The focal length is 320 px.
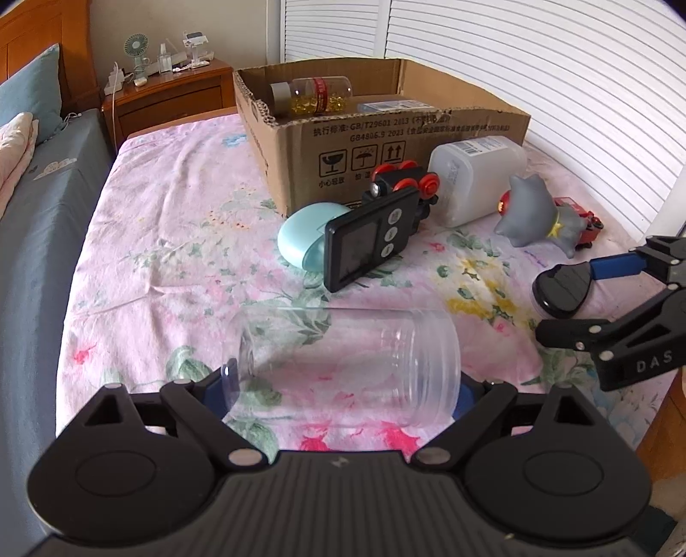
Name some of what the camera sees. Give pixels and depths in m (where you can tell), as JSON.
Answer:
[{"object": "open brown cardboard box", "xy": [386, 142], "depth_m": 0.206}, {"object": "clear plastic jar", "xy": [347, 364]}]

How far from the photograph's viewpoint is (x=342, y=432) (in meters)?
0.137

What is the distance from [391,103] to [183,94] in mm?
864

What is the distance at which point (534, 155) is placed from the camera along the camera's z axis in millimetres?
346

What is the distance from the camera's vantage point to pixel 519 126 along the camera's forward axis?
240 mm

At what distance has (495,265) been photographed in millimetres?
212

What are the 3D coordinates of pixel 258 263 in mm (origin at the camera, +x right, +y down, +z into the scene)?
(-52, -16, 202)

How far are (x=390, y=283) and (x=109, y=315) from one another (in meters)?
0.185

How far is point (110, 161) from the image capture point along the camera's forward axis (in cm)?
79.3

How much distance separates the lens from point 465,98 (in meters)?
0.308

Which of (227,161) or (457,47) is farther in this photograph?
(457,47)

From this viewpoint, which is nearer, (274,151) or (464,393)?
(464,393)

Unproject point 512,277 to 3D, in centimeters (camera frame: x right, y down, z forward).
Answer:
(12.4, -0.7, 20.5)

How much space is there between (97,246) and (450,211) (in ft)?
0.927

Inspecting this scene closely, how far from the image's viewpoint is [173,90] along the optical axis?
0.792m

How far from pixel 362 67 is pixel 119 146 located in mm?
910

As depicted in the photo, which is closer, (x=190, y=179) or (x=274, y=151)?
(x=274, y=151)

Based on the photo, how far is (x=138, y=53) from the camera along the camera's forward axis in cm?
75.0
